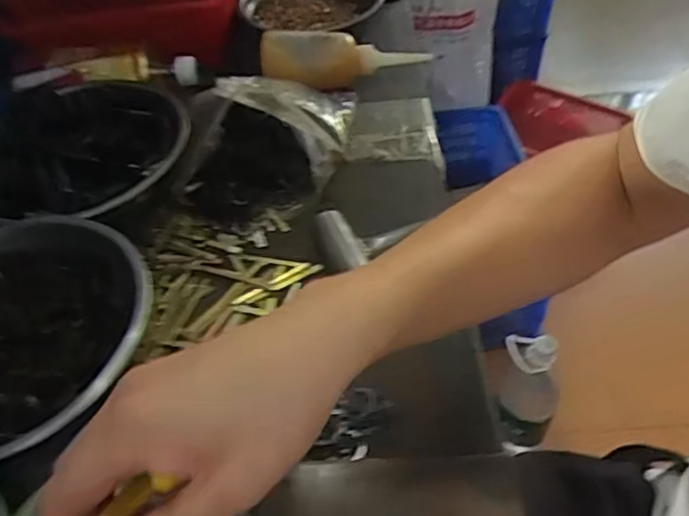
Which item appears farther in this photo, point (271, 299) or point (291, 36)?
point (291, 36)

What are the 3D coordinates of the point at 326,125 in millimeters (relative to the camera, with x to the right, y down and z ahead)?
(-17, -123, 597)

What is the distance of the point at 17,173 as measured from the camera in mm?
559

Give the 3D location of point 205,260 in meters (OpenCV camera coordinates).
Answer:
(-0.114, 0.002, 0.528)

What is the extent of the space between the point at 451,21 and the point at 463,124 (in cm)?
23.4

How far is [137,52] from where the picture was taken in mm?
639

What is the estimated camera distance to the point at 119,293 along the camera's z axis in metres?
0.46

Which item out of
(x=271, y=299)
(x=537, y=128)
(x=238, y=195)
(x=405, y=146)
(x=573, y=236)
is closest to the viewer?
(x=573, y=236)

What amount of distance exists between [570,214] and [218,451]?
0.769 feet

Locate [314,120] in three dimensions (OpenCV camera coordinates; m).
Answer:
(-0.027, -0.125, 0.585)

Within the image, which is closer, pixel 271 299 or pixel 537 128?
pixel 271 299

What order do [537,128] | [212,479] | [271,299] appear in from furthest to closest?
[537,128] → [271,299] → [212,479]

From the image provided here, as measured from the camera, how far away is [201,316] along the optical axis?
1.617ft

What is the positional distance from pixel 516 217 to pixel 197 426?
0.21 metres

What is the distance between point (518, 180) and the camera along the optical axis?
39.5 cm

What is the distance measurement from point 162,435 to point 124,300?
0.695 ft

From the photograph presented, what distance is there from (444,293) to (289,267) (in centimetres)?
21.1

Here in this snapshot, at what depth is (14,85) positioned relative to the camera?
627mm

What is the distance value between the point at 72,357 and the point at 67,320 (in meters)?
0.03

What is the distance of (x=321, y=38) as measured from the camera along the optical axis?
662 mm

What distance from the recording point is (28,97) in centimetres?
61.3

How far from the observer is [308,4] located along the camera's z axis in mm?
769

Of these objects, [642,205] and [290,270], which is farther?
[290,270]
